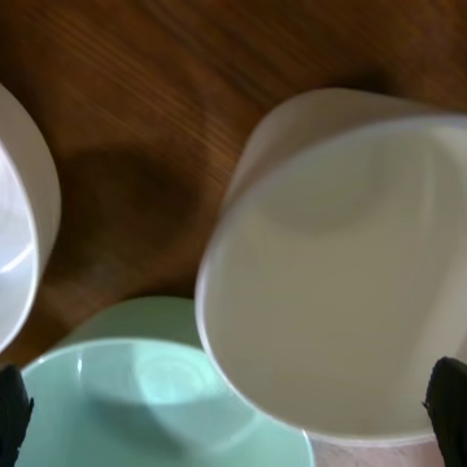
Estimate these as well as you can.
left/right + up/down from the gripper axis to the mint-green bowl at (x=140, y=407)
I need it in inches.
left 1.7 inches, then down 3.7 inches
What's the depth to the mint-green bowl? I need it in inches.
approx. 8.0 inches
